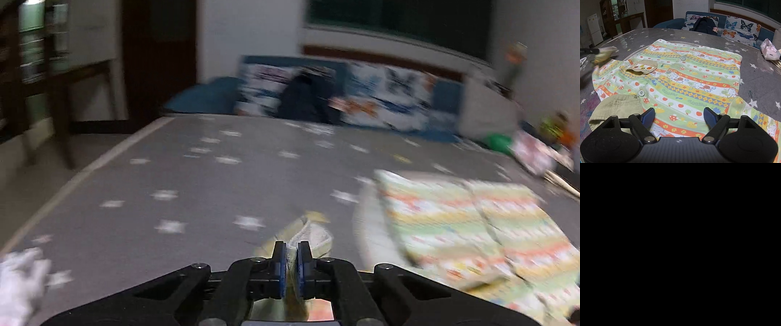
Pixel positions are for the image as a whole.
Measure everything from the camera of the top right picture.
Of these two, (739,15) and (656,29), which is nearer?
(656,29)

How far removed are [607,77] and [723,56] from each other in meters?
0.363

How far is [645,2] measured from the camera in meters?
1.922

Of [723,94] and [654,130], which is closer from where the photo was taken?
[654,130]

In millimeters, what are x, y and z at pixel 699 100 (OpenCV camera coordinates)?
(35, 35, 181)

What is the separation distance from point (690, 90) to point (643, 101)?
0.095 meters

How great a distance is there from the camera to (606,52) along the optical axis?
0.273 m

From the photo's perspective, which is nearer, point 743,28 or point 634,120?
point 634,120

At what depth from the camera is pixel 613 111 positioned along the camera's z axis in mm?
151

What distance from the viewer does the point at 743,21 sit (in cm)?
118.2

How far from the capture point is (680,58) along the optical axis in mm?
294

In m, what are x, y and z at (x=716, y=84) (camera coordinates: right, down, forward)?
(0.077, 0.006, 0.211)

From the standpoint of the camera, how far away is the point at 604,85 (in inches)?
8.28

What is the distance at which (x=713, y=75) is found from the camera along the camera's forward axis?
236mm

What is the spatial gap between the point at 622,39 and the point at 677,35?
0.363 m

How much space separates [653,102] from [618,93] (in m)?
0.079

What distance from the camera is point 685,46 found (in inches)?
14.59
